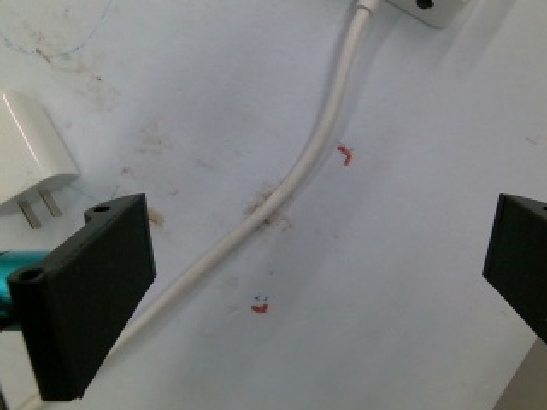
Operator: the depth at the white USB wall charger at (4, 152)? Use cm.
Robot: The white USB wall charger at (4, 152) sits about 18.2 centimetres away.
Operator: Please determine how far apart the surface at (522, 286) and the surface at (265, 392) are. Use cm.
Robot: 16.2 centimetres or so.
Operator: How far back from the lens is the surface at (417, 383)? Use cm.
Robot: Approximately 20.5 centimetres.
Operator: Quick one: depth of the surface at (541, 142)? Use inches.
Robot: About 7.7 inches.
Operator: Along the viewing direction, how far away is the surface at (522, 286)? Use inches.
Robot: Approximately 3.5 inches.
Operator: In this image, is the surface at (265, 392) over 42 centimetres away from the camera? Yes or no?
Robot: No.
